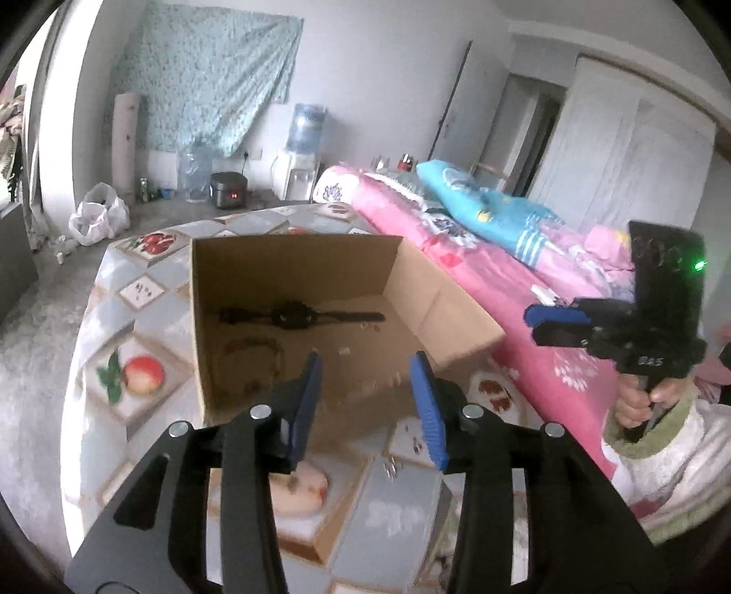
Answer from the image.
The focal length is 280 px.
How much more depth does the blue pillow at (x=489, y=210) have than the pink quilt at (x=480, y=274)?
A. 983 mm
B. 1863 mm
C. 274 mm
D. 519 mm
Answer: C.
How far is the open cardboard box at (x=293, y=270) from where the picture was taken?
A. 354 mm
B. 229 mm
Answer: A.
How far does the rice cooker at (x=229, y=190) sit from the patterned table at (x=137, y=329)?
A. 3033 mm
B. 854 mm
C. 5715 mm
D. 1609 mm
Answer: D.
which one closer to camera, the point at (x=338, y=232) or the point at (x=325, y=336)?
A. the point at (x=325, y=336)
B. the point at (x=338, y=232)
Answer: A.
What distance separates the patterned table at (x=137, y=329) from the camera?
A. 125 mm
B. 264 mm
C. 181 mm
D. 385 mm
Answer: B.
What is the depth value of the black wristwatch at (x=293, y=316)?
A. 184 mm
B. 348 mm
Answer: B.
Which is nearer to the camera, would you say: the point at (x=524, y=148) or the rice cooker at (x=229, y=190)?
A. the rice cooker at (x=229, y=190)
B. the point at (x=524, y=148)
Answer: A.
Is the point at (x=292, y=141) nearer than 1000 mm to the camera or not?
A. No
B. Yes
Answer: A.
